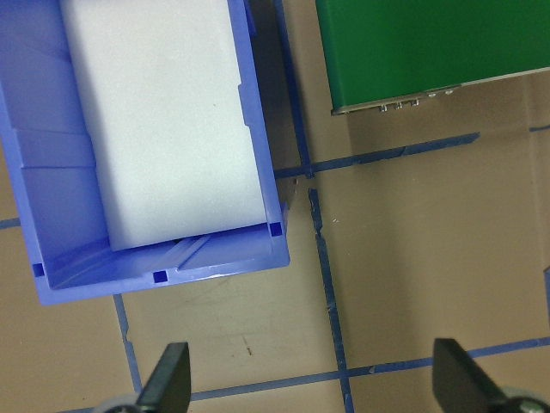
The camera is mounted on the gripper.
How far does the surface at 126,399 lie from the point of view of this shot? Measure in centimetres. 47.3 centimetres.
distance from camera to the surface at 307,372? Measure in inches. It's 18.1 inches away.
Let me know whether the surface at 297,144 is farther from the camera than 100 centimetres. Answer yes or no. no
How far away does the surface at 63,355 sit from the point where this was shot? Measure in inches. Estimated at 18.7 inches.
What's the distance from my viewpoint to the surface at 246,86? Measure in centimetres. I'd estimate 29.7 centimetres.
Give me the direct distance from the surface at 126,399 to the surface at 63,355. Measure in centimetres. Around 9.3 centimetres.
